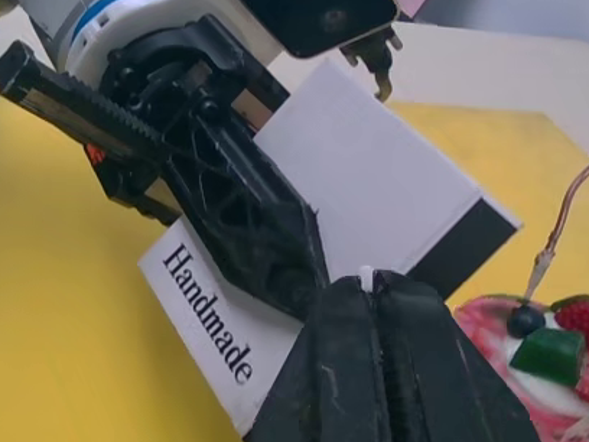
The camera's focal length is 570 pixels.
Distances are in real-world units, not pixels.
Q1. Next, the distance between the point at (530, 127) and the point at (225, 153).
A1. Somewhere around 45.4 centimetres.

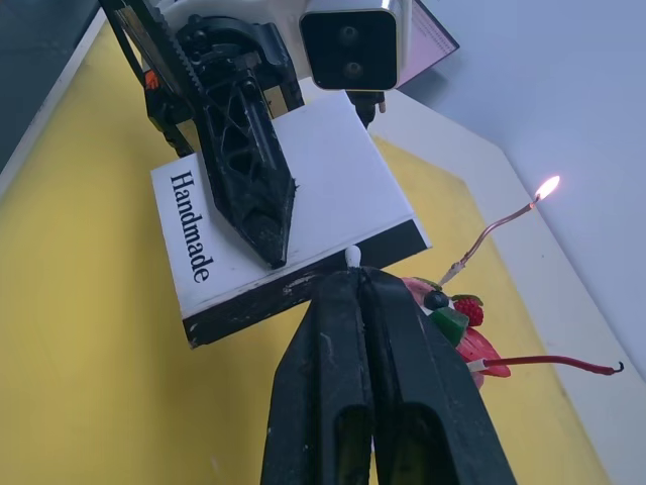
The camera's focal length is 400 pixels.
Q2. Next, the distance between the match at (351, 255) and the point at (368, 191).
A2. Somewhere around 2.5 centimetres.

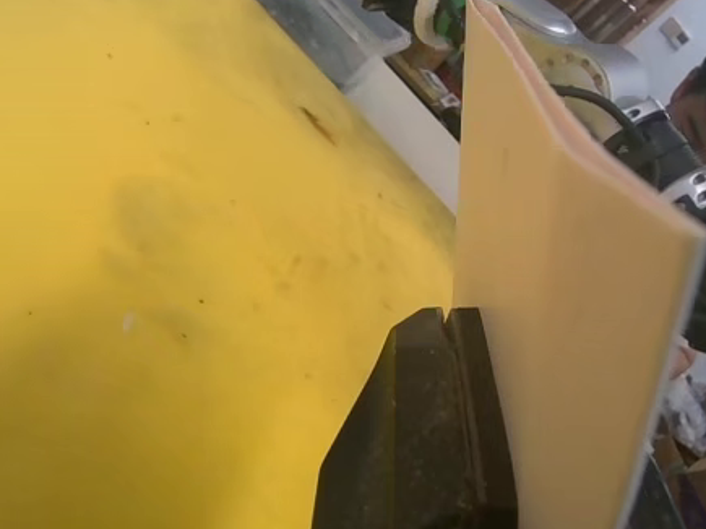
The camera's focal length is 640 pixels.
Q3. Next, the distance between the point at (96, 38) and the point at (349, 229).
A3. Somewhere around 13.8 centimetres.

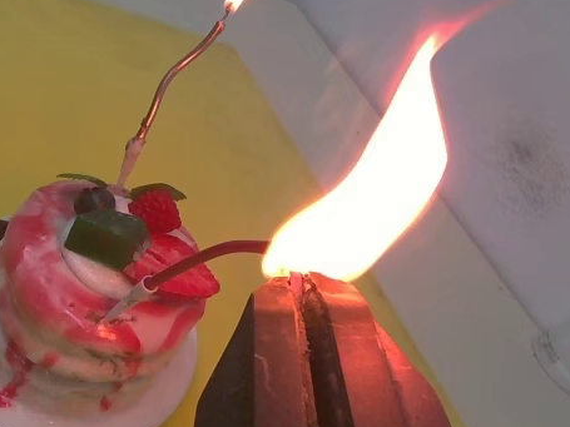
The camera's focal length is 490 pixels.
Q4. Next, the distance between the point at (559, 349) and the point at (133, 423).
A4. Somewhere around 46.2 centimetres.

